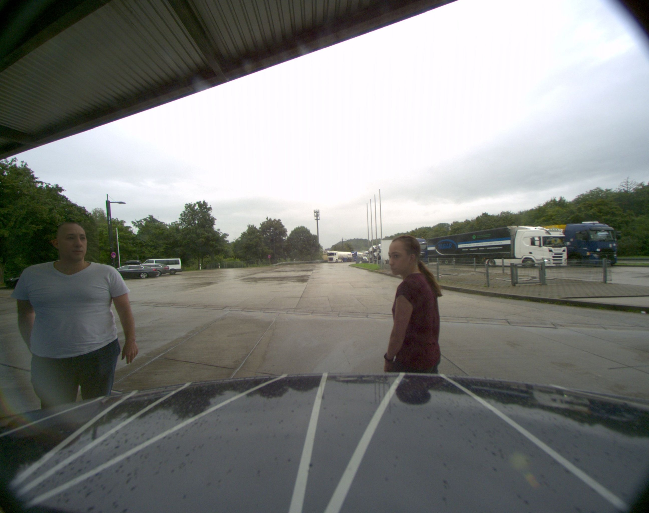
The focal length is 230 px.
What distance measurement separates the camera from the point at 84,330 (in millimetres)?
1595

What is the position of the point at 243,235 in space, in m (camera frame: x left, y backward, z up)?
(20.90, -57.74, 6.06)

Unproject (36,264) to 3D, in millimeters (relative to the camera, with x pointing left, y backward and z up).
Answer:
(1798, -1419, -33)

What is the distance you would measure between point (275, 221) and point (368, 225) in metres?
34.2

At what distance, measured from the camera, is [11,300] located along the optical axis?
1.44 m

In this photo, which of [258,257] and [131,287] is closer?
[131,287]

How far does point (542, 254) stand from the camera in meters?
19.8

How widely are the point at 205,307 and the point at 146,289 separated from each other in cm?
919

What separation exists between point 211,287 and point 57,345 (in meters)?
13.3

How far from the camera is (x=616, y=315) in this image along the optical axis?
547cm

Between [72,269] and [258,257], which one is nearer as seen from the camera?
[72,269]

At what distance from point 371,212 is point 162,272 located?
2769cm

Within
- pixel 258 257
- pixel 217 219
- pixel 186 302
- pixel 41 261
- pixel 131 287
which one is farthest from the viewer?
pixel 258 257

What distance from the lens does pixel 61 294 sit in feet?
5.05

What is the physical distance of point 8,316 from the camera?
4.62 feet

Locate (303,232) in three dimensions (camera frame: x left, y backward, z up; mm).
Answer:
(6356, -64648, 7659)

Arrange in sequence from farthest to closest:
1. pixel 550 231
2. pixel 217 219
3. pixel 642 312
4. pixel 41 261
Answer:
1. pixel 217 219
2. pixel 550 231
3. pixel 642 312
4. pixel 41 261

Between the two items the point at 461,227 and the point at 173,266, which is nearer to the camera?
the point at 173,266

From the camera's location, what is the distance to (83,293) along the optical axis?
5.32 feet

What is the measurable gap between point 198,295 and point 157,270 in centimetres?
1710

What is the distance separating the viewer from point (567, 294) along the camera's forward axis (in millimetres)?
7531

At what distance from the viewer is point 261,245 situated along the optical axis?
54.9 m

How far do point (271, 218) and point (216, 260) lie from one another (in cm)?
1816
